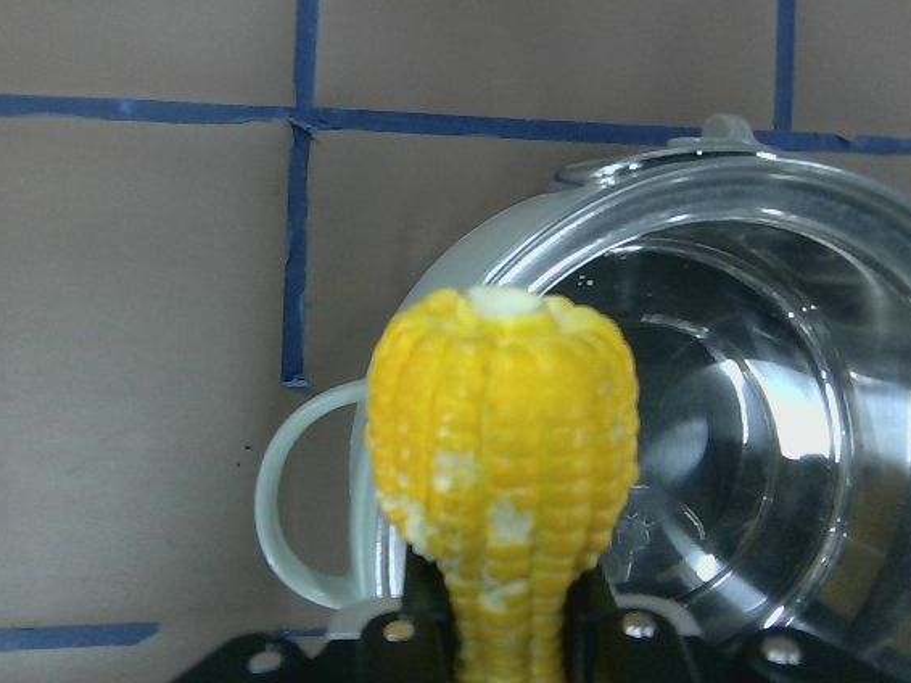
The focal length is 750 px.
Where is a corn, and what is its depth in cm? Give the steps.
Location: (502, 432)
Edges: (375, 484), (631, 484)
Size in the image = 631 − 375 = 256 px
Physical size ≈ 4.7 cm
Distance from the camera = focal length × physical size ÷ size in the image = 750 × 4.7 ÷ 256 = 13.8 cm
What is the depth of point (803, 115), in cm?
35.6
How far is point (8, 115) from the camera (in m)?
0.313
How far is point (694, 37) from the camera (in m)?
0.350
